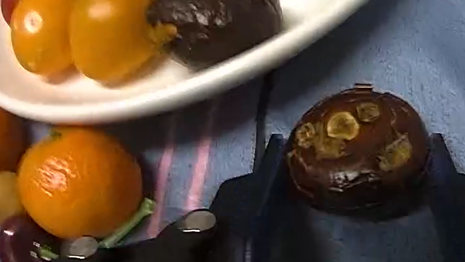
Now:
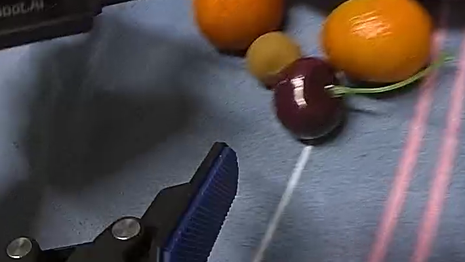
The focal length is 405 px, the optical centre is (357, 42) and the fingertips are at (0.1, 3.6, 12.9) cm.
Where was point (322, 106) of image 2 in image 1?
out of view
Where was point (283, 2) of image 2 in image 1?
[19, 127]
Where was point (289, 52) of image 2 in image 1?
[11, 200]
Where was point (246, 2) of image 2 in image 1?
out of view
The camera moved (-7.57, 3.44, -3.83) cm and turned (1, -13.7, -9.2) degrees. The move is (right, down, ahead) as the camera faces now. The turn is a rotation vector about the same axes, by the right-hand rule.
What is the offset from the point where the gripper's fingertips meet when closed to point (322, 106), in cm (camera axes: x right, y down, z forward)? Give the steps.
In image 1: out of view, so can't triangulate
Estimated depth ≈ 13.9 cm
Right of the camera = (x − centre x) × depth / focal length = (322 − 357) × 13.9 / 405 = -1.2 cm
Down from the camera = (y − centre y) × depth / focal length = (106 − 42) × 13.9 / 405 = 2.2 cm
From the fingertips = (right, down, depth) − fingertips = (-1.2, 2.2, 13.9) − (0.1, 3.6, 12.9) = (-1.3, -1.4, 1.0) cm
Is that point where the fingertips would close? maybe
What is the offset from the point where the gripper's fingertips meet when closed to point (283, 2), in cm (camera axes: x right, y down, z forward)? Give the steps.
In image 1: (19, 127)
Lens distortion: too large to triangulate
Estimated depth ≈ 18.4 cm
Right of the camera = (x − centre x) × depth / focal length = (283 − 357) × 18.4 / 405 = -3.4 cm
Down from the camera = (y − centre y) × depth / focal length = (2 − 42) × 18.4 / 405 = -1.8 cm
From the fingertips = (right, down, depth) − fingertips = (-3.4, -1.8, 18.4) − (0.1, 3.6, 12.9) = (-3.5, -5.4, 5.5) cm
Is that point where the fingertips would close? no
